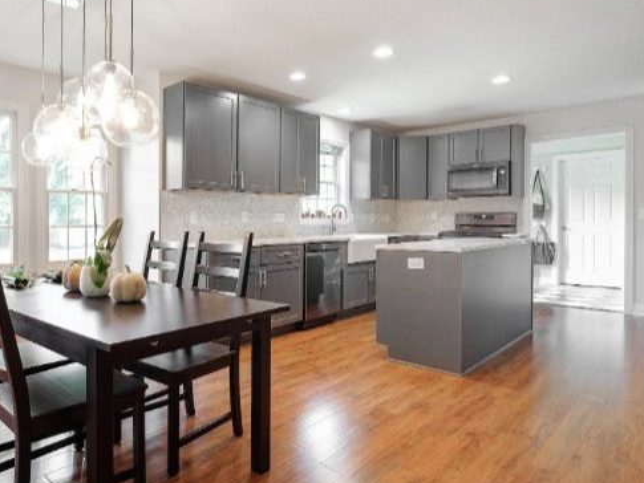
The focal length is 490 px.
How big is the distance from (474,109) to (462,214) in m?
1.48

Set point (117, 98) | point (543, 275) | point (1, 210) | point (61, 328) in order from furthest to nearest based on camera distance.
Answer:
point (543, 275) > point (1, 210) > point (117, 98) > point (61, 328)

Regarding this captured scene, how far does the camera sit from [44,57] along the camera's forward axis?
3.69 meters

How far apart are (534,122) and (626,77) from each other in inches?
59.6

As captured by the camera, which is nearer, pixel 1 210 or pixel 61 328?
pixel 61 328

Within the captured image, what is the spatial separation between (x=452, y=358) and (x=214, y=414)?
1.79 metres

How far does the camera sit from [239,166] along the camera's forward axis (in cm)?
478

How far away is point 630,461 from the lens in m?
2.56

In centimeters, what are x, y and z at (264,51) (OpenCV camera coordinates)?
(-48, -154, 389)

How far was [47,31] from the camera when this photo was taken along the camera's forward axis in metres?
3.20

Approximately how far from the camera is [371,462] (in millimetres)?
2366

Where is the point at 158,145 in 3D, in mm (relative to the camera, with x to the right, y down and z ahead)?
(-1518, -891, 4322)

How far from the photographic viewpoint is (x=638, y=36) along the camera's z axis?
400 centimetres

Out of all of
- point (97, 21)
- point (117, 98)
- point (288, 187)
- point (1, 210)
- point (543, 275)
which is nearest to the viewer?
point (117, 98)

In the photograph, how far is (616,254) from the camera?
836 cm

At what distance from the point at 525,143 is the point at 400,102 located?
6.16 ft

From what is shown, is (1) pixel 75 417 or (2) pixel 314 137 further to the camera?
(2) pixel 314 137

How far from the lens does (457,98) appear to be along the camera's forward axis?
5714 millimetres

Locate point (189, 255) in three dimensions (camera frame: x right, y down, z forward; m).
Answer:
(-1.19, 0.12, 4.21)

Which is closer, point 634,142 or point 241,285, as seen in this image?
point 241,285

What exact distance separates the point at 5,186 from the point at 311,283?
2963mm

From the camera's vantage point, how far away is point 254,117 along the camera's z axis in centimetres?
491

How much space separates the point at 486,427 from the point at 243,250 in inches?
63.1
